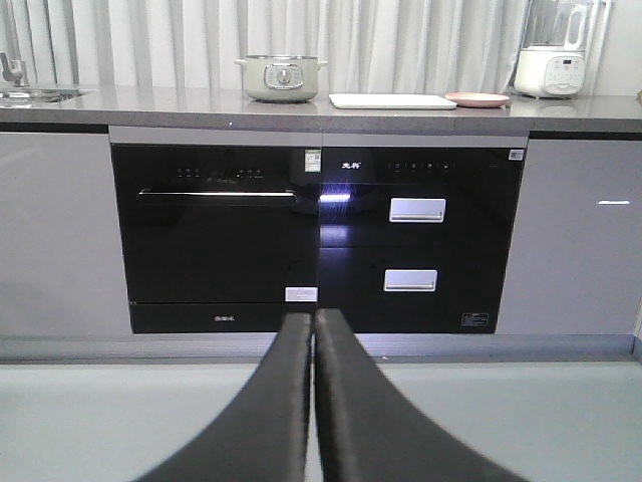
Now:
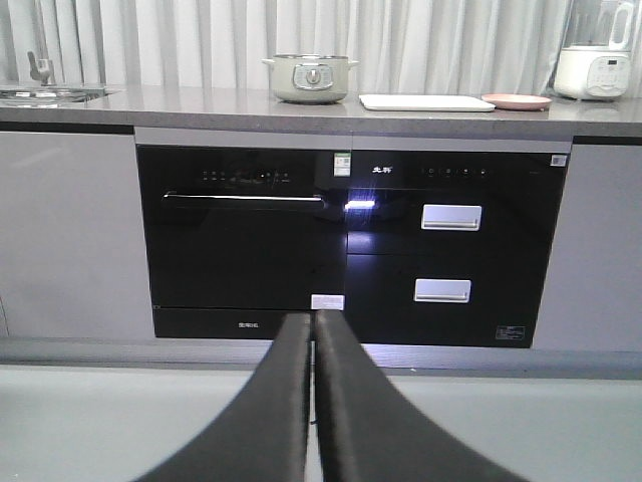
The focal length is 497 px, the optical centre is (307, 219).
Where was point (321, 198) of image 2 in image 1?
[293, 193]
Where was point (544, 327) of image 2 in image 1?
[507, 313]
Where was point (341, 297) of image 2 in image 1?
[315, 289]
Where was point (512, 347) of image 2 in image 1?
[477, 333]
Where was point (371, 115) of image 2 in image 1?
[340, 114]
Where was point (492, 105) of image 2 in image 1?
[454, 103]
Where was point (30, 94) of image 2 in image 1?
[3, 95]
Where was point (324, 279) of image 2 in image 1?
[298, 272]
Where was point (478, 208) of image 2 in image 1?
[443, 201]
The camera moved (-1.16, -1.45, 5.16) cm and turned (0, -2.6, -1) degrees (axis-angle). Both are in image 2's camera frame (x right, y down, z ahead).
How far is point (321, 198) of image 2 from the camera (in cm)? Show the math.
Same point in image 1: (293, 193)
Lens distortion: small
Without the rotation = (293, 193) rotated by (0, 2.6, 1) degrees = (316, 193)
Disparity in x = 316 − 321 = -5 px, too small to triangulate
Depth by eye ≈ 138.3 cm
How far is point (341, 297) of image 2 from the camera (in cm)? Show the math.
Same point in image 1: (315, 289)
Lens distortion: small
Without the rotation = (315, 289) rotated by (0, 2.6, 1) degrees = (336, 289)
Disparity in y = 289 − 297 = -8 px, too small to triangulate
Depth by eye ≈ 151.1 cm
